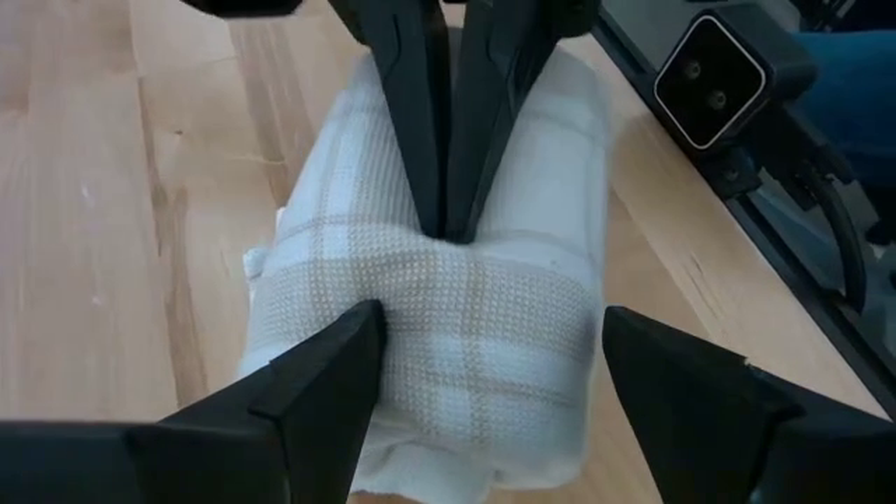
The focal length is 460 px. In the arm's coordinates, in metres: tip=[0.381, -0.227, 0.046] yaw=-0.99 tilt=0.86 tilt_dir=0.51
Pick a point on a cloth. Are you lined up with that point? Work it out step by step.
Cloth: at (493, 303)
Going straight down, the gripper lands at: (493, 336)
Offset right in the picture ≈ -0.002 m
Offset up in the picture ≈ 0.005 m
Picture right, in the arm's axes = (cos(yaw), sin(yaw)) = (cos(-0.99), sin(-0.99)) = (0.549, -0.836)
Picture up, in the arm's axes = (-sin(yaw), cos(yaw)) = (0.836, 0.549)
Move = offset right × picture right + offset up × picture up = -0.002 × (0.549, -0.836) + 0.005 × (0.836, 0.549) = (0.003, 0.004) m
Target = tip + move = (0.381, -0.227) + (0.003, 0.004) = (0.384, -0.223) m
Distance to move = √(0.003² + 0.004²) = 0.005 m
Lined up (within 0.02 m)? 0.005 < 0.02, so yes
